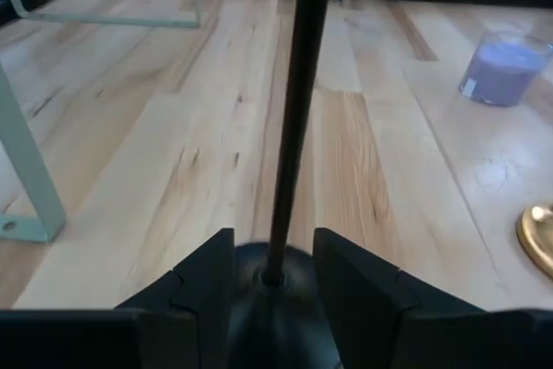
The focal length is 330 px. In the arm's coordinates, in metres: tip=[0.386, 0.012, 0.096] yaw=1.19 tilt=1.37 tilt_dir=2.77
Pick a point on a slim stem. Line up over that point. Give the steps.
Slim stem: pixel (290, 133)
Where the gripper would land: (276, 251)
Error right in the picture: about 0.001 m
Error up in the picture: about -0.010 m (as if seen from straight overhead; perspective puts the point's pixel above the landing spot)
Picture right, in the arm's axes = (cos(yaw), sin(yaw)) = (cos(1.19), sin(1.19)) = (0.372, 0.928)
Picture up, in the arm's axes = (-sin(yaw), cos(yaw)) = (-0.928, 0.372)
Move = error right * picture right + error up * picture up = 0.001 * (0.372, 0.928) + (-0.010) * (-0.928, 0.372) = (0.010, -0.003) m
Target = tip + move = (0.386, 0.012) + (0.010, -0.003) = (0.396, 0.009) m
Length of the move = sqrt(0.010^2 + (-0.003)^2) = 0.010 m
Lined up already (within 0.02 m)? 0.010 < 0.02, so yes
